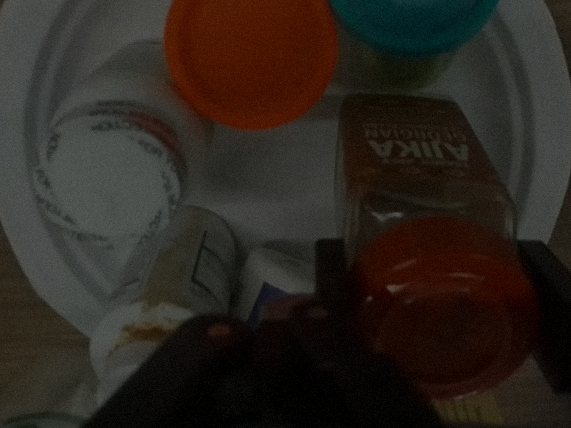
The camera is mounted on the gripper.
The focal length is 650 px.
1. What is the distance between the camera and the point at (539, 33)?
22.0 cm
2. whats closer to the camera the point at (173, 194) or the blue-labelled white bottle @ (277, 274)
The point at (173, 194)
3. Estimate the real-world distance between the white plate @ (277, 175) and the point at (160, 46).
7.2 cm
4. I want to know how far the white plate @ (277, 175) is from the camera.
26.6 cm
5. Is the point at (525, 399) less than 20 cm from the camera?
Nope
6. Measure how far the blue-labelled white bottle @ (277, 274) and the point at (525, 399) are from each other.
14.7 cm
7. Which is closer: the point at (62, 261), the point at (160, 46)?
The point at (160, 46)
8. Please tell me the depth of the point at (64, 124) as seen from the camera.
17.1 cm
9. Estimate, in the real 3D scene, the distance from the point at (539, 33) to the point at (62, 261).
20.1 cm
